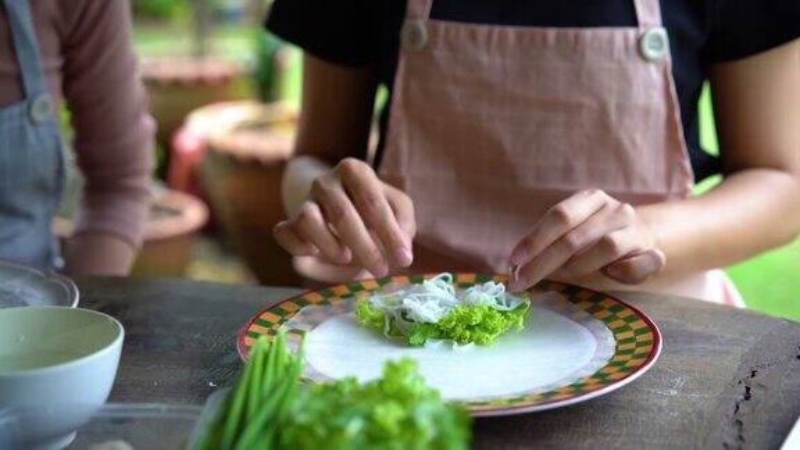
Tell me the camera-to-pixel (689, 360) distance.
1.17 m, roughly.

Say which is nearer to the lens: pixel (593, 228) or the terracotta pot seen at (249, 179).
That would be pixel (593, 228).

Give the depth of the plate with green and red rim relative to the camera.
It's about 1.12 m away.

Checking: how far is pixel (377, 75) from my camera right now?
Looks like 1.57 m.

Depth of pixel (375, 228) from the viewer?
Looks like 1.25 m.

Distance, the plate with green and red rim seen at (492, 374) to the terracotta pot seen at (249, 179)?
Roughly 1.63 m in a straight line.

